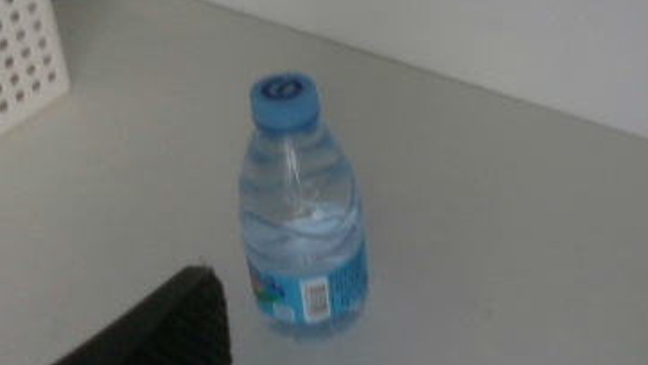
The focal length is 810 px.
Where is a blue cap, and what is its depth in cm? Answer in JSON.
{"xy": [284, 96], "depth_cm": 37.7}
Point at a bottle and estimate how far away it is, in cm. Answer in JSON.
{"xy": [300, 213], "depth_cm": 39.4}
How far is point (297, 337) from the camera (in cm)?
44.7
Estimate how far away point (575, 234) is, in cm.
54.0
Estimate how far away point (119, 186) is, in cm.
57.6
